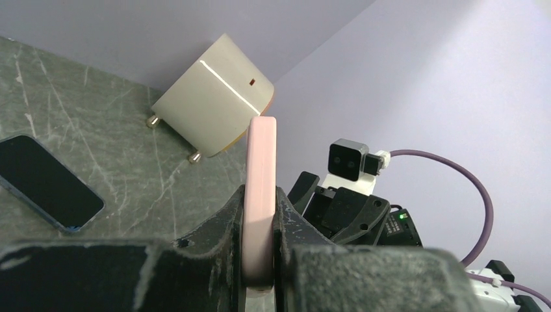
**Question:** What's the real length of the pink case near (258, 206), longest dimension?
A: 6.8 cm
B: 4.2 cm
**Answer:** A

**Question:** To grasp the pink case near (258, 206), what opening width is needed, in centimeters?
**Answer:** 1.2 cm

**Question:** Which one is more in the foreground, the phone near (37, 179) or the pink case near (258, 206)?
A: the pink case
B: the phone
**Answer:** A

